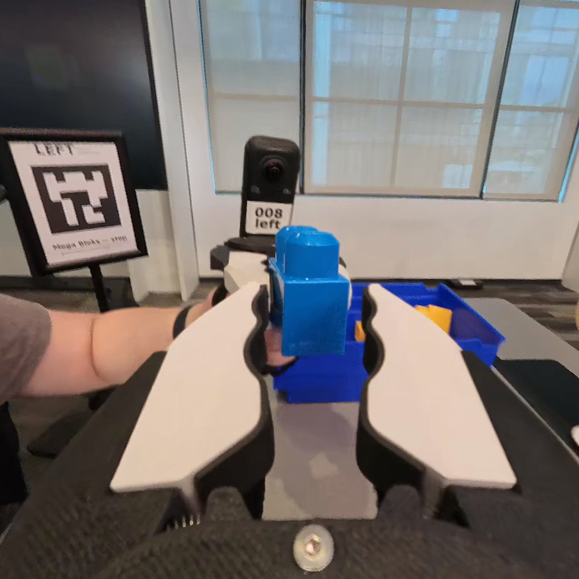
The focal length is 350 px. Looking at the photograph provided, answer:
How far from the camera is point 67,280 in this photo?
1.670 metres

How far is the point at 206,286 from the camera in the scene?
3.029 meters

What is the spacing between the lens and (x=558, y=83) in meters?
2.621

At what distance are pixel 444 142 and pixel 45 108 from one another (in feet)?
8.620

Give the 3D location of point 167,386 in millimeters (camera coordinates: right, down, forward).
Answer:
(-28, 23, 84)

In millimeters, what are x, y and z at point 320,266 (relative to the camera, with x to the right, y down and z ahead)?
(12, -8, 127)

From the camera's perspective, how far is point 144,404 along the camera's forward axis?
0.262ft

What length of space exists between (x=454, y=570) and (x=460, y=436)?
27mm

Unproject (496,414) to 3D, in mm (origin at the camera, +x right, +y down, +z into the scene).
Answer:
(45, 27, 70)

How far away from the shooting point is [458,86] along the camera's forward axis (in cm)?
265.9

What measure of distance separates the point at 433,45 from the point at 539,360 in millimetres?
2879

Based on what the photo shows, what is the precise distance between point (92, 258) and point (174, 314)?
628 mm

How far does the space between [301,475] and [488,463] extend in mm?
339

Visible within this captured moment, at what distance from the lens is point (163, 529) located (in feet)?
0.186

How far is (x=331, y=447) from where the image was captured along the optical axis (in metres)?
0.391

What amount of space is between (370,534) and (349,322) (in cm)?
58.3

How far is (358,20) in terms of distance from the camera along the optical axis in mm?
2550

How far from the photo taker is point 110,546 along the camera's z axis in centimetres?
5.5
